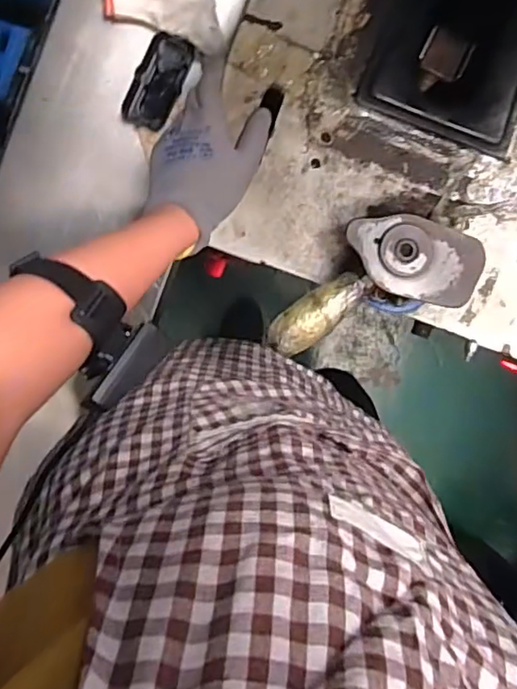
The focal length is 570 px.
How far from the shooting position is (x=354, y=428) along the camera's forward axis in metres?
0.523

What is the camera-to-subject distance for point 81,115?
0.647m

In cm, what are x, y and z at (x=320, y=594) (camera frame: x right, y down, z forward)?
(2.5, 9.4, 24.9)

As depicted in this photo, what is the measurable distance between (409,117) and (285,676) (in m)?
0.434

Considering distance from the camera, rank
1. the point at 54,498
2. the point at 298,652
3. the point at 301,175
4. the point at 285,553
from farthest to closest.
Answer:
1. the point at 301,175
2. the point at 54,498
3. the point at 285,553
4. the point at 298,652

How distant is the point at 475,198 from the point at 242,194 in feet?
0.709

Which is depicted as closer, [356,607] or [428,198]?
[356,607]

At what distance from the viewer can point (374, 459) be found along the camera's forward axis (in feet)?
1.515

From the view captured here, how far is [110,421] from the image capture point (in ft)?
1.686

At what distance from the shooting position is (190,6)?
0.591 m

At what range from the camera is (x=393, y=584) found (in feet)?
0.905

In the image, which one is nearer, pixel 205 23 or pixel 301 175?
pixel 301 175

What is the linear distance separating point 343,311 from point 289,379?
0.193m

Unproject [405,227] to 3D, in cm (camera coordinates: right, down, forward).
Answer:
(11.8, -9.5, 44.4)

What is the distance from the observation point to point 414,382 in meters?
1.432

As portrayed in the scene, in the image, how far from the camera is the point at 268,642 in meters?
0.226

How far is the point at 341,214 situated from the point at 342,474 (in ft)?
0.778

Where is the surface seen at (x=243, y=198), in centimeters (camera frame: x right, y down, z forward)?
(-1.3, -13.7, 51.1)

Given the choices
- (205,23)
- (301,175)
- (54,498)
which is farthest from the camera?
(205,23)

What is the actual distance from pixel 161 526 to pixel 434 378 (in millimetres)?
1232

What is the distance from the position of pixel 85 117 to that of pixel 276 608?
58.7 cm

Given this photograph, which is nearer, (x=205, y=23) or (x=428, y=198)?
(x=428, y=198)

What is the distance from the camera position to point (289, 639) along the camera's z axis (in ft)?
0.757
